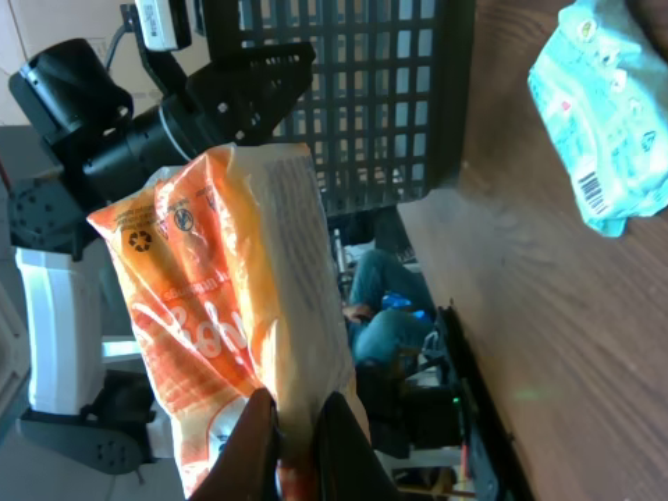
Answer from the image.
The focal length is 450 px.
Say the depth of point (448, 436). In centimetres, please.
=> Depth: 48.6 centimetres.
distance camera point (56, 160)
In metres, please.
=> About 0.353 metres.
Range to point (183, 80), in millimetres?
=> 326 millimetres from the camera.
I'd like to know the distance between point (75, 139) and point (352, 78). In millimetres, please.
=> They're about 273 millimetres apart.
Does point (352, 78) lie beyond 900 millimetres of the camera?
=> no
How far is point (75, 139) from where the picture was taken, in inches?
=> Approximately 13.8 inches.
